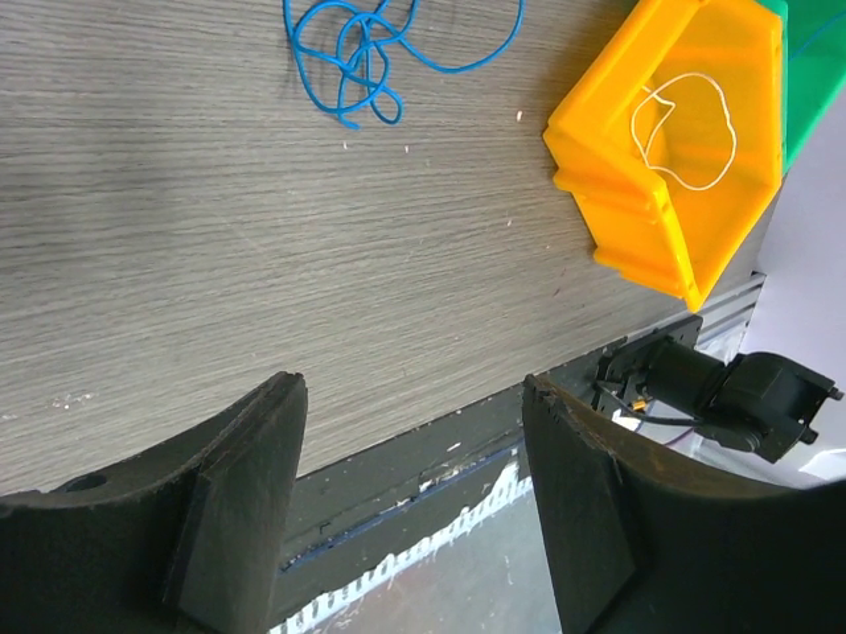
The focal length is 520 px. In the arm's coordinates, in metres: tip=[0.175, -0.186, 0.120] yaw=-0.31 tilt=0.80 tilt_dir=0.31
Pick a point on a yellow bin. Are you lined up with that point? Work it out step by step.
Yellow bin: pixel (668, 234)
Going straight down, the gripper lands at: (253, 279)
Error right in the picture: about 0.210 m
Error up in the picture: about -0.001 m
Picture right, in the arm's axes = (cos(yaw), sin(yaw)) = (cos(-0.31), sin(-0.31)) = (0.952, -0.305)
Picture up, in the arm's axes = (-sin(yaw), cos(yaw)) = (0.305, 0.952)
Move = error right * picture right + error up * picture up = 0.210 * (0.952, -0.305) + (-0.001) * (0.305, 0.952) = (0.200, -0.065) m
Goal = tip + move = (0.175, -0.186) + (0.200, -0.065) = (0.375, -0.251) m
Length of the move = sqrt(0.200^2 + (-0.065)^2) = 0.210 m
Lined up (within 0.02 m)? 0.210 >= 0.02, so no
